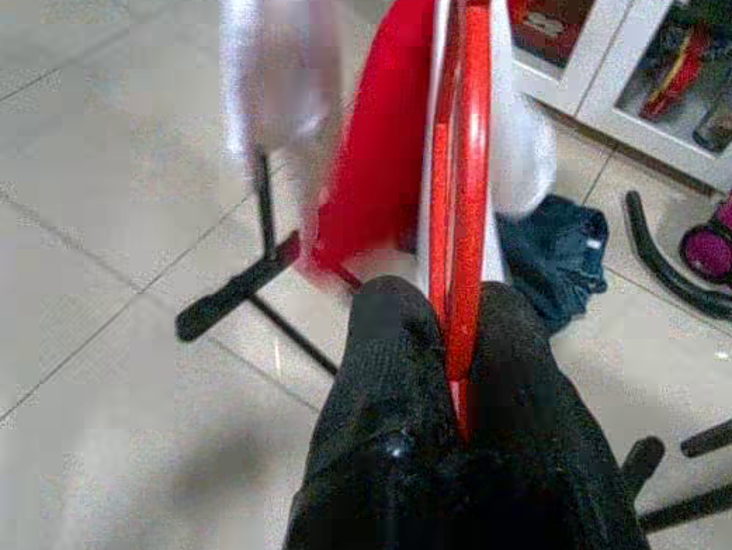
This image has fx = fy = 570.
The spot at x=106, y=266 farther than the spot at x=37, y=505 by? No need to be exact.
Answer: 21cm
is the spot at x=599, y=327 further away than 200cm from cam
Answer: no
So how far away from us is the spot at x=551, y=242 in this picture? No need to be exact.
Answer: 105cm
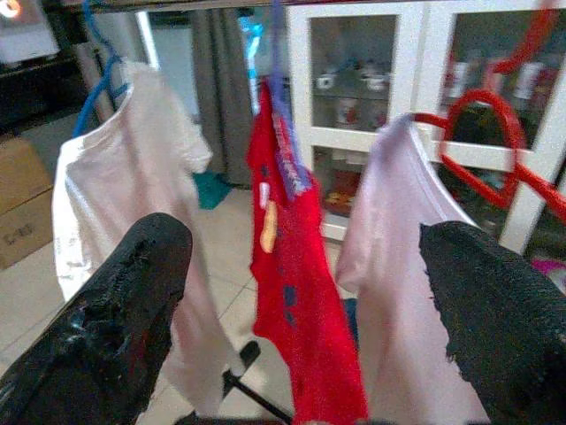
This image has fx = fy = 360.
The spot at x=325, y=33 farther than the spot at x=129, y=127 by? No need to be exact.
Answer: 52cm
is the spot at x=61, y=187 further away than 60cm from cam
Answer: no
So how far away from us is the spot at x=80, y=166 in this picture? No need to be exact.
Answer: 42cm
